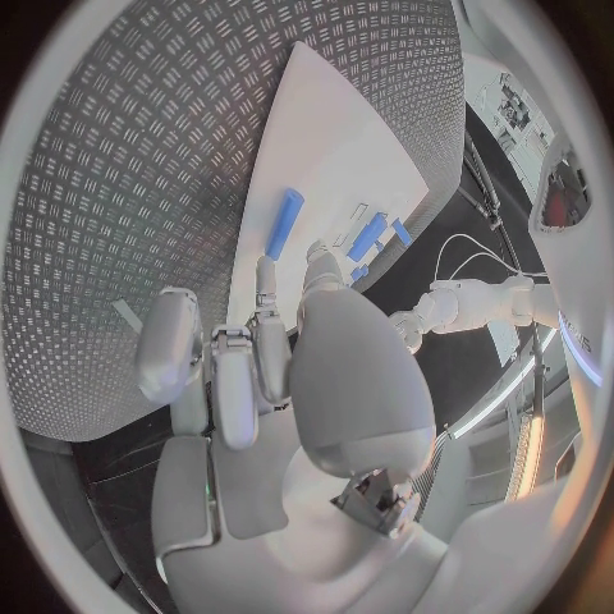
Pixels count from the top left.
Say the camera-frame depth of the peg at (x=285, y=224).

0.119 metres.

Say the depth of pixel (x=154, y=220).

0.073 metres.

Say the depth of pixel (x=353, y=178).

0.142 metres.

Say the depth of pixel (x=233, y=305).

0.189 metres.

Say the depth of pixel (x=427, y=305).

0.362 metres.

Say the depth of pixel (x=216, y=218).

0.103 metres.

